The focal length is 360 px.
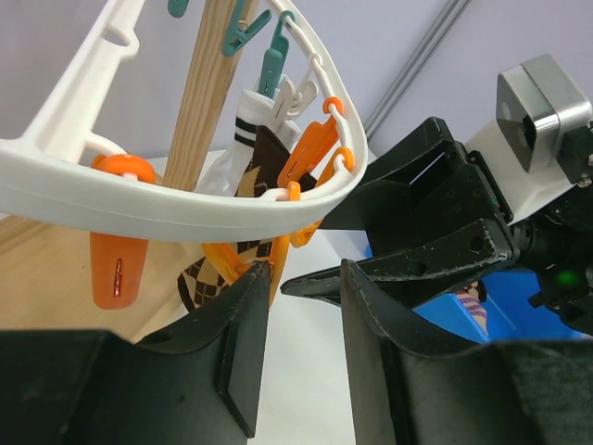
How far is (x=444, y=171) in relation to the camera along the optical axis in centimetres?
21.8

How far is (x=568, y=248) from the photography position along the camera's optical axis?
0.842ft

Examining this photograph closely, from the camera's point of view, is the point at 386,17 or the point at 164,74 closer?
the point at 164,74

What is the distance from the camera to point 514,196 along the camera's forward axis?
7.56 inches

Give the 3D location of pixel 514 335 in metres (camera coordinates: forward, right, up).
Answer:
(0.789, 0.470, -0.246)

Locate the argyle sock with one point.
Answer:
(264,162)

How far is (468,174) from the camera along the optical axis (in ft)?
0.652

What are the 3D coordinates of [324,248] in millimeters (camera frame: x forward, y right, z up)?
(707, 46, -50)

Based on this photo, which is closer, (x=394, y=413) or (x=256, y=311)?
(x=394, y=413)

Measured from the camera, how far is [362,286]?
110mm

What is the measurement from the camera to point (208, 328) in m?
0.079

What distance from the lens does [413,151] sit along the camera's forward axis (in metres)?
0.219

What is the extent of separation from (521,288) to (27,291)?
2.888 feet

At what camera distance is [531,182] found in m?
0.185

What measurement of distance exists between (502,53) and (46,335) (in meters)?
0.918

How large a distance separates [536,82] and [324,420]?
48.9 cm

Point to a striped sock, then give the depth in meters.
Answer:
(473, 300), 0.738 meters

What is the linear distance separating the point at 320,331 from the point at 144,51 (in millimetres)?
493

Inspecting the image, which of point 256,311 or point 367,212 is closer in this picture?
point 256,311
